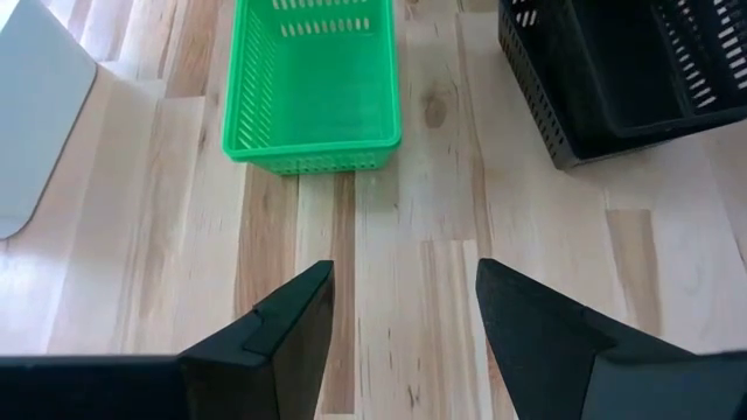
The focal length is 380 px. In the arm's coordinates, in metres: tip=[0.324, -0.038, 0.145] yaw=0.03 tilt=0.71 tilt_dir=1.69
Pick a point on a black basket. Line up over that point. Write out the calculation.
Black basket: at (628, 65)
Where the gripper would land: (410, 321)
Gap right in the image ~ 0.183 m
Gap up in the image ~ 0.197 m
Image right, in the arm's axes = (cos(yaw), sin(yaw)) = (cos(0.03), sin(0.03)) = (1.000, 0.030)
Image up, in the arm's axes = (-sin(yaw), cos(yaw)) = (-0.030, 1.000)
Move = gap right * image right + gap up * image up = 0.183 * (1.000, 0.030) + 0.197 * (-0.030, 1.000) = (0.177, 0.202) m
New position = tip + move = (0.324, -0.038) + (0.177, 0.202) = (0.501, 0.164) m
Distance to move = sqrt(0.177**2 + 0.202**2) = 0.269 m
Lined up before the move (within 0.02 m)? 0.269 >= 0.02, so no
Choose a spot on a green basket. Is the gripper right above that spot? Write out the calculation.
Green basket: at (312, 121)
Where the gripper would land: (410, 321)
Gap right in the image ~ -0.076 m
Gap up in the image ~ 0.159 m
Image right, in the arm's axes = (cos(yaw), sin(yaw)) = (cos(0.03), sin(0.03)) = (1.000, 0.030)
Image up, in the arm's axes = (-sin(yaw), cos(yaw)) = (-0.030, 1.000)
Move = gap right * image right + gap up * image up = -0.076 * (1.000, 0.030) + 0.159 * (-0.030, 1.000) = (-0.081, 0.157) m
New position = tip + move = (0.324, -0.038) + (-0.081, 0.157) = (0.243, 0.119) m
Distance to move = sqrt((-0.081)**2 + 0.157**2) = 0.177 m
Lined up (within 0.02 m)? 0.177 >= 0.02, so no
